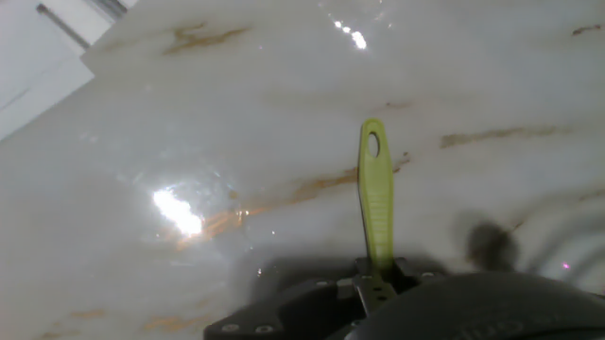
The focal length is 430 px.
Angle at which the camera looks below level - 76°
